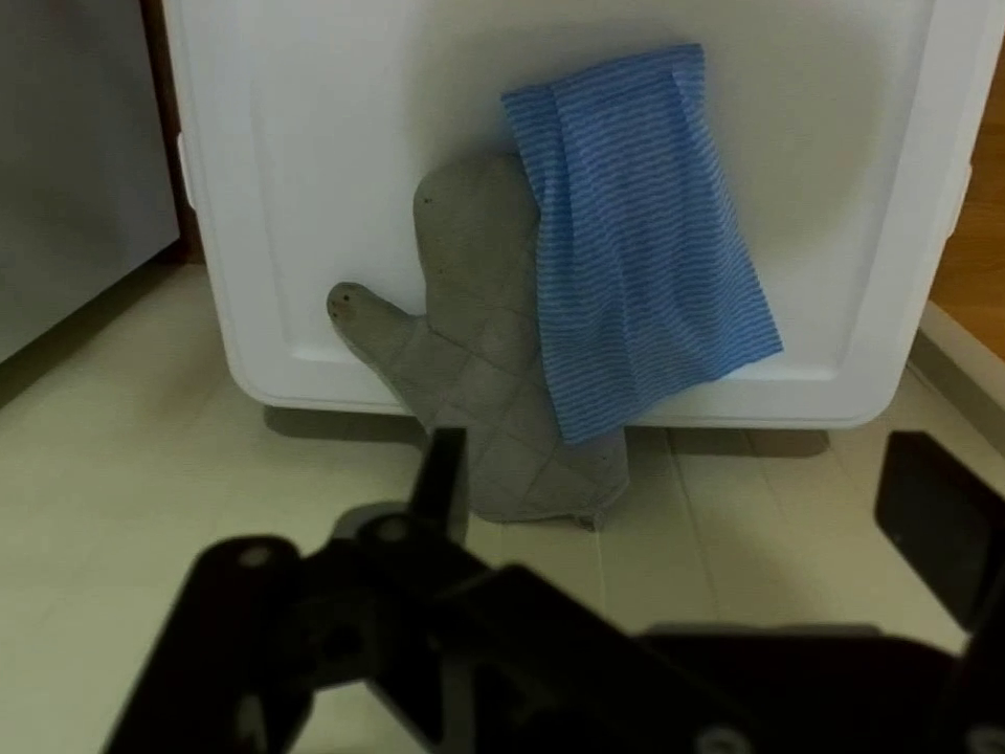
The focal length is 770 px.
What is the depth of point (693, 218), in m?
0.563
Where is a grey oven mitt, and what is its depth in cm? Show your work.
Location: (476, 347)
Opposite edges: (413, 211), (533, 521)
Span in pixels = √((533 - 413)² + (521 - 211)²) = 332 px
Actual span ≈ 27.3 cm
Depth = focal length × actual span / span in pixels = 770 × 27.3 / 332 = 63.3 cm
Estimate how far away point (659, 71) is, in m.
0.524
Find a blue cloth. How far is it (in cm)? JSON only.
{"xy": [643, 240], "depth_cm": 56.3}
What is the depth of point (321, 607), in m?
0.110
